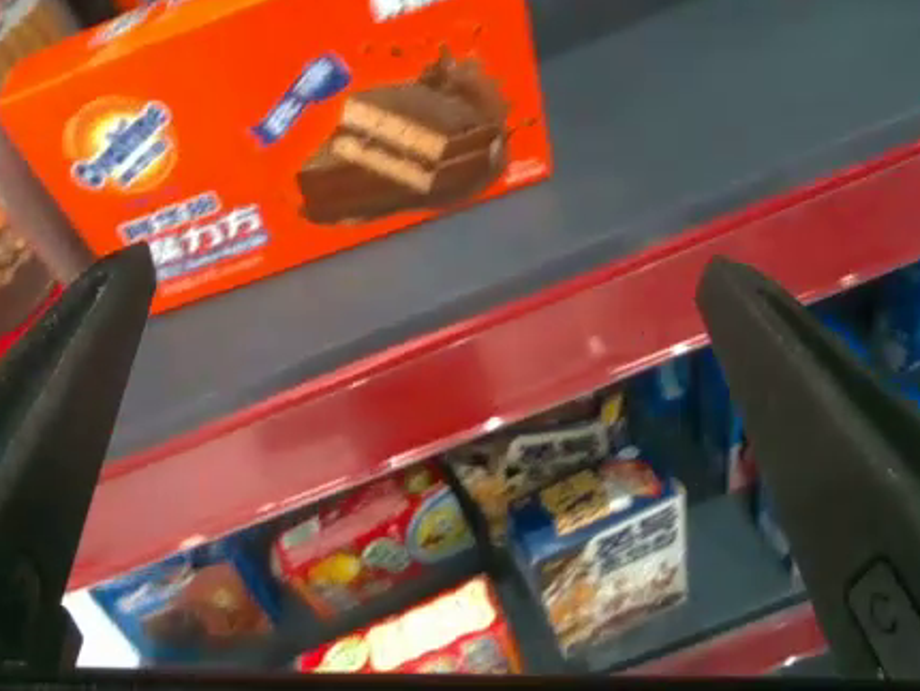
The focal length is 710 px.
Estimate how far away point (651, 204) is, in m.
0.24
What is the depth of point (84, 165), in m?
0.24
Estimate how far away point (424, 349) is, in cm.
23.6
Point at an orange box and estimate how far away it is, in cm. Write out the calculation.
Pixel: (307, 114)
Endpoints: (51, 193), (529, 23)
Size in the image = √((529 − 51)² + (193 − 23)²) = 507 px
Actual size ≈ 17.1 cm
Distance = focal length × actual size ÷ size in the image = 710 × 17.1 ÷ 507 = 23.9 cm
